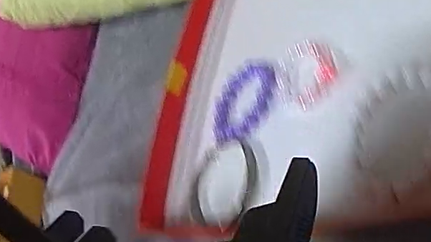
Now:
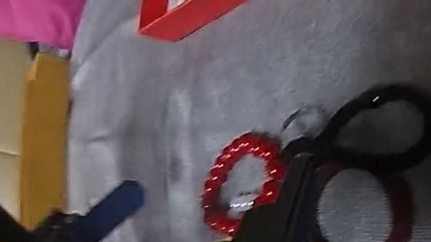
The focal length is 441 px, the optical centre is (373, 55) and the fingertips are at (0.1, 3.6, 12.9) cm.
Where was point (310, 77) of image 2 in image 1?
out of view
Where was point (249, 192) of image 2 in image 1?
out of view
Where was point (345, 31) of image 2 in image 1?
out of view
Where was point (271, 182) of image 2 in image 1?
out of view
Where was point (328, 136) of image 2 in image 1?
out of view
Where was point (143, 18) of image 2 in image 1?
[141, 214]
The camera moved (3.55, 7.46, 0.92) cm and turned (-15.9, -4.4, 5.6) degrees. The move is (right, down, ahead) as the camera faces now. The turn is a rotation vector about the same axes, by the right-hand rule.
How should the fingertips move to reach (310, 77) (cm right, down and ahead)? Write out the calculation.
Match in image 1: out of view, so can't triangulate
Depth ≈ 19.4 cm
Right of the camera = (x - centre x) × depth / focal length = (310 - 373) × 19.4 / 441 = -2.8 cm
Down from the camera = (y - centre y) × depth / focal length = (77 - 55) × 19.4 / 441 = 1.0 cm
Offset = (right, down, depth) - fingertips = (-2.8, 1.0, 19.4) - (0.1, 3.6, 12.9) = (-2.9, -2.6, 6.5) cm
If I closed now, would that point be between the fingertips? no
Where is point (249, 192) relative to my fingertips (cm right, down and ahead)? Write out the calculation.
Match in image 1: out of view, so can't triangulate
Depth ≈ 20.4 cm
Right of the camera ≈ -6.1 cm
Down from the camera ≈ 6.8 cm
Offset = (right, down, depth) - fingertips = (-6.1, 6.8, 20.4) - (0.1, 3.6, 12.9) = (-6.2, 3.2, 7.5) cm
If I closed now, would that point be between the fingertips? no
